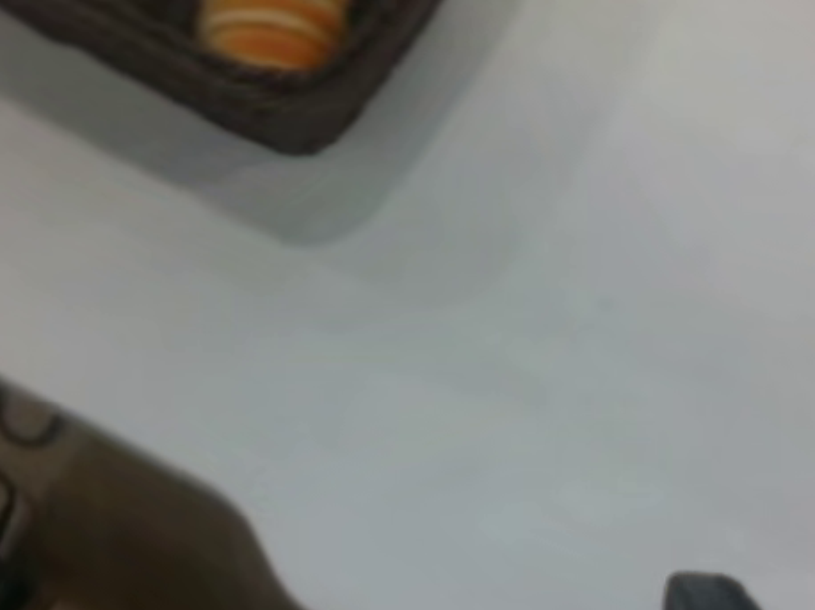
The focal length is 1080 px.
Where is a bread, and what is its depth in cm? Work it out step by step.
Pixel: (276, 0)
Edges: (201, 8), (347, 8)
Apparent size = 347 - 201 = 146 px
Real size ~ 6.0 cm
Distance from the camera = focal length * real size / apparent size = 1080 * 6.0 / 146 = 44.4 cm
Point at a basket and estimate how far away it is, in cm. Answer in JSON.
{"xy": [121, 4], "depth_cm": 38.6}
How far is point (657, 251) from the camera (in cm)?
46.5
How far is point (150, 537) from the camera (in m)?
1.260
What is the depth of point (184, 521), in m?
1.264
